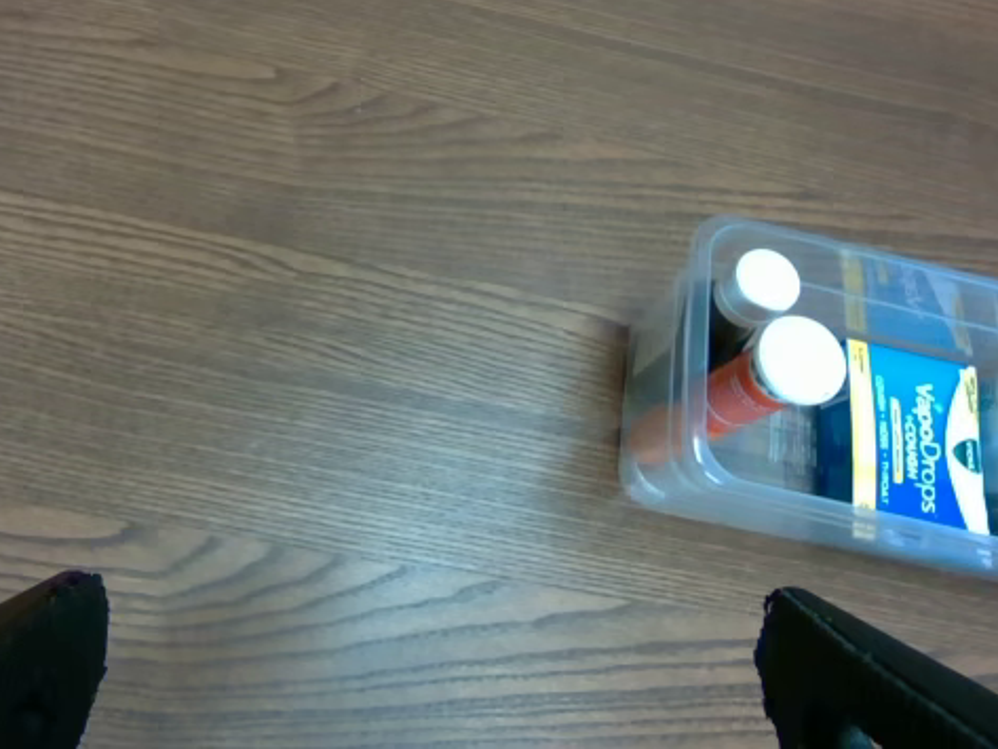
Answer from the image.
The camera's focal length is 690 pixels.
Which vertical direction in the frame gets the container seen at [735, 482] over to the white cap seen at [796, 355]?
Up
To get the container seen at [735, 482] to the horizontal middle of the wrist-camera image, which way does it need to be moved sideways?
Left
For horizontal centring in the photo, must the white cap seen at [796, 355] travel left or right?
Left
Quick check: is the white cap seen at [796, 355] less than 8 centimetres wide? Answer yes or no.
Yes
